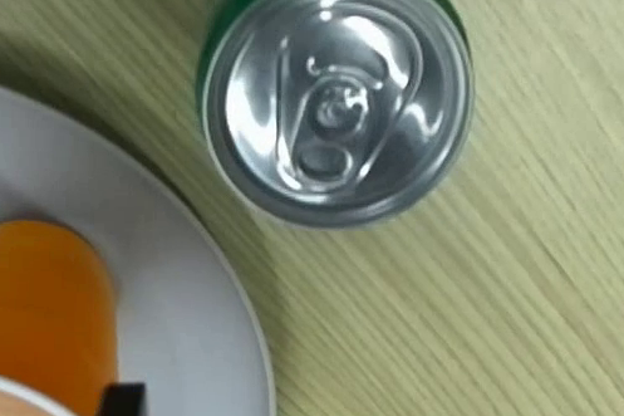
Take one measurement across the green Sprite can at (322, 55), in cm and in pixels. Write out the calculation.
True size ≈ 5.2 cm
Edge pixels: (201, 55), (468, 55)
Size in the image = 468 − 201 = 267 px
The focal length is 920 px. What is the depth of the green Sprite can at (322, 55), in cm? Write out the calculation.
Distance from the camera = focal length × true size / size in the image = 920 × 5.2 / 267 = 17.9 cm
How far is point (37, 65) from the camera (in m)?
0.286
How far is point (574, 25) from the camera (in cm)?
27.6
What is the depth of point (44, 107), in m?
0.275
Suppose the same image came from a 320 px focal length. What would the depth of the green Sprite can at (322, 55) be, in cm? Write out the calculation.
Distance from the camera = focal length × true size / size in the image = 320 × 5.2 / 267 = 6.2 cm
